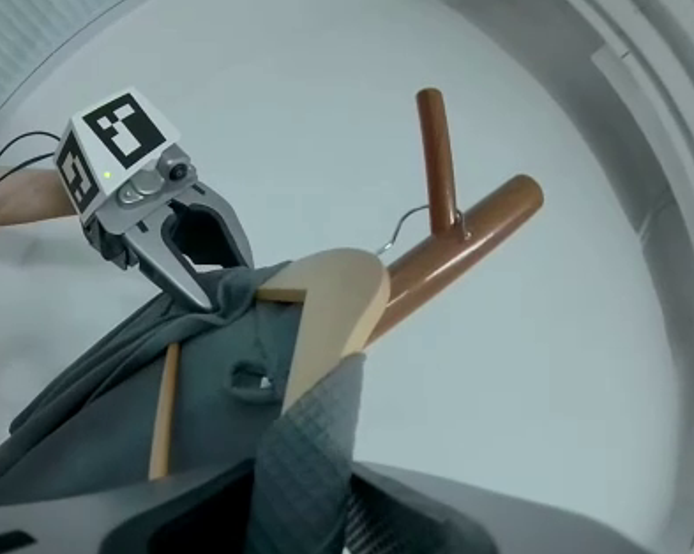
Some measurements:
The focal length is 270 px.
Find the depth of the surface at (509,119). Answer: 55.9cm.
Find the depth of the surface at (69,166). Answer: 13.2cm.
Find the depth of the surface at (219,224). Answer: 22.6cm.
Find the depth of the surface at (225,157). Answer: 38.6cm.
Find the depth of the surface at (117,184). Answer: 13.9cm.
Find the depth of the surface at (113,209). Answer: 15.2cm.
